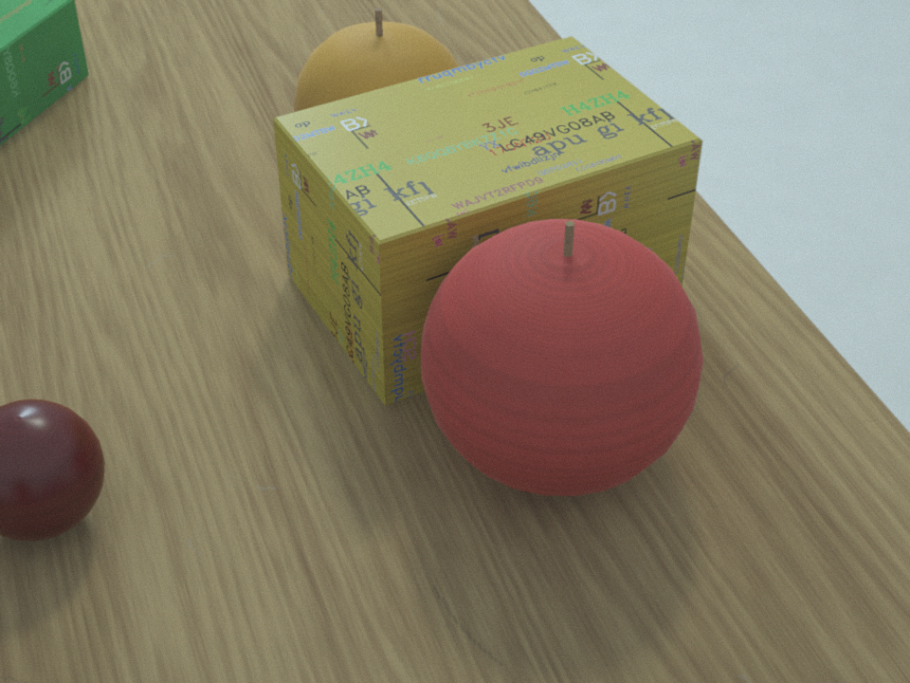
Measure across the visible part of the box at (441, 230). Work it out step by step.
True size ≈ 14.5 cm
Endpoints: (289, 273), (700, 159)
Size in pixels = sqrt((700 - 289)^2 + (273 - 159)^2) = 427 px
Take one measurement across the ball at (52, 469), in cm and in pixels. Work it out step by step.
True size ≈ 3.7 cm
Endpoints: (52, 402), (52, 537)
Size in pixels = 537 - 402 = 135 px
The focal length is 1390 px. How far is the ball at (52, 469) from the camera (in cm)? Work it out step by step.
Distance = focal length * true size / size in pixels = 1390 * 3.7 / 135 = 38.1 cm
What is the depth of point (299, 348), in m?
0.461
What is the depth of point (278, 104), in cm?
57.7
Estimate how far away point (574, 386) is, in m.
0.362
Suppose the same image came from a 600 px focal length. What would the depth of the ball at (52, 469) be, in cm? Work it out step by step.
Distance = focal length * true size / size in pixels = 600 * 3.7 / 135 = 16.4 cm
